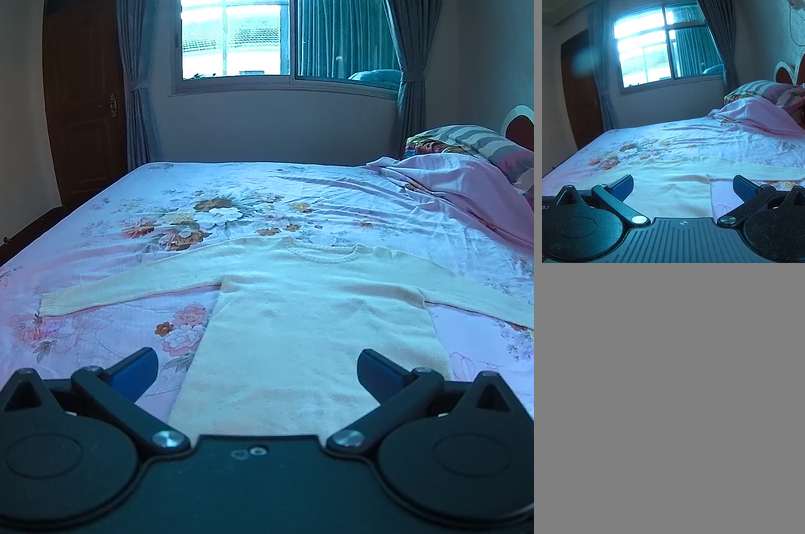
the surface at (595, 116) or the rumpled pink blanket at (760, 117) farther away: The surface at (595, 116).
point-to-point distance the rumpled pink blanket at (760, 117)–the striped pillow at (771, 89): 0.27 m.
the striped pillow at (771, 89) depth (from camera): 0.90 m.
